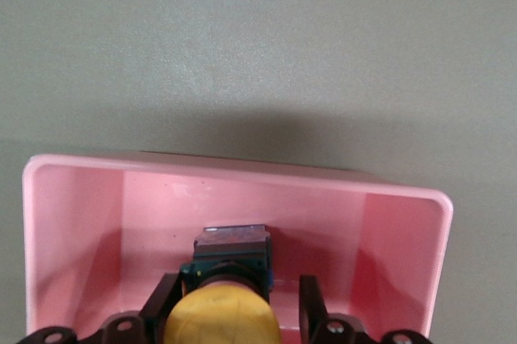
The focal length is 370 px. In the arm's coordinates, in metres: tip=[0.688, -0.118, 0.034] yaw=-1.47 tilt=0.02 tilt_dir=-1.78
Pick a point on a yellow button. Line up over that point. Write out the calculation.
Yellow button: pixel (221, 340)
Going straight down, the gripper lands at: (242, 295)
Error right in the image ≈ -0.005 m
Error up in the image ≈ 0.007 m (as if seen from straight overhead; perspective puts the point's pixel below the landing spot)
Image right, in the arm's axes = (cos(yaw), sin(yaw)) = (cos(-1.47), sin(-1.47)) = (0.101, -0.995)
Image up, in the arm's axes = (-sin(yaw), cos(yaw)) = (0.995, 0.101)
Move = error right × image right + error up × image up = -0.005 × (0.101, -0.995) + 0.007 × (0.995, 0.101) = (0.006, 0.006) m
Goal = tip + move = (0.688, -0.118) + (0.006, 0.006) = (0.694, -0.112) m
Distance to move = √(0.006² + 0.006²) = 0.008 m
Lined up to begin with (within 0.02 m)? 0.008 < 0.02, so yes
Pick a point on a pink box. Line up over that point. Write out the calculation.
Pink box: pixel (236, 171)
Going straight down, the gripper lands at: (242, 295)
Error right in the image ≈ 0.000 m
Error up in the image ≈ 0.060 m
Image right, in the arm's axes = (cos(yaw), sin(yaw)) = (cos(-1.47), sin(-1.47)) = (0.101, -0.995)
Image up, in the arm's axes = (-sin(yaw), cos(yaw)) = (0.995, 0.101)
Move = error right × image right + error up × image up = 0.000 × (0.101, -0.995) + 0.060 × (0.995, 0.101) = (0.060, 0.006) m
Goal = tip + move = (0.688, -0.118) + (0.060, 0.006) = (0.748, -0.112) m
Distance to move = √(0.060² + 0.006²) = 0.060 m
Lined up to begin with (within 0.02 m)? 0.060 ≥ 0.02, so no
